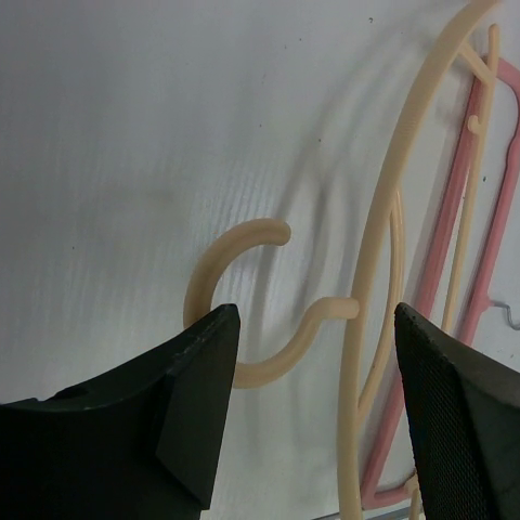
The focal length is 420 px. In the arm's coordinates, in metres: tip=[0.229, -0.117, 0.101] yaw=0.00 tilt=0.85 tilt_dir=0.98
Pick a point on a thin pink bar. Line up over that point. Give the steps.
Thin pink bar: pixel (375, 498)
Where the gripper would land: (226, 271)
Offset right in the picture ≈ 0.112 m
Offset up in the picture ≈ -0.194 m
Picture right, in the arm's axes = (cos(yaw), sin(yaw)) = (cos(0.00), sin(0.00)) = (1.000, 0.000)
Picture up, in the arm's axes = (-sin(yaw), cos(yaw)) = (0.000, 1.000)
Move = offset right × picture right + offset up × picture up = 0.112 × (1.000, 0.000) + (-0.194) × (0.000, 1.000) = (0.112, -0.194) m
New position = tip + move = (0.229, -0.117) + (0.112, -0.194) = (0.341, -0.311) m
Length of the move = √(0.112² + (-0.194)²) = 0.224 m
Lined up to begin with (within 0.02 m)? 0.224 ≥ 0.02, so no
